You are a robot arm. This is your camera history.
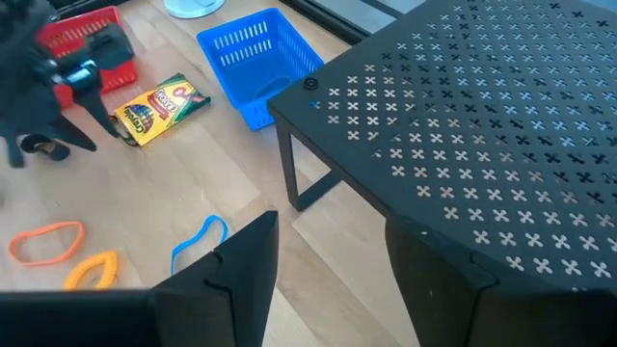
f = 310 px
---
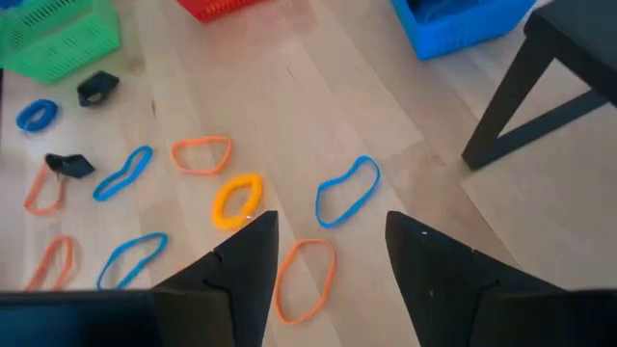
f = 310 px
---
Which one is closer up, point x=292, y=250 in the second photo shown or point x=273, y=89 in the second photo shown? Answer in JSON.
{"value": "point x=292, y=250 in the second photo shown"}

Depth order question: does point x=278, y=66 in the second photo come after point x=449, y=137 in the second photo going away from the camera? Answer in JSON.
{"value": true}

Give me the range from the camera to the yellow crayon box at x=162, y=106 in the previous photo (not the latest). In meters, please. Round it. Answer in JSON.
{"value_m": 0.40}

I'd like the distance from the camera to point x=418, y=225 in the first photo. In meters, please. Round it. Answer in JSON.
{"value_m": 0.09}

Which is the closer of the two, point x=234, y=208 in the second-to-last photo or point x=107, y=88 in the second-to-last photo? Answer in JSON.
{"value": "point x=234, y=208 in the second-to-last photo"}

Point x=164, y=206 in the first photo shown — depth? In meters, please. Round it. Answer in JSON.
{"value_m": 0.33}

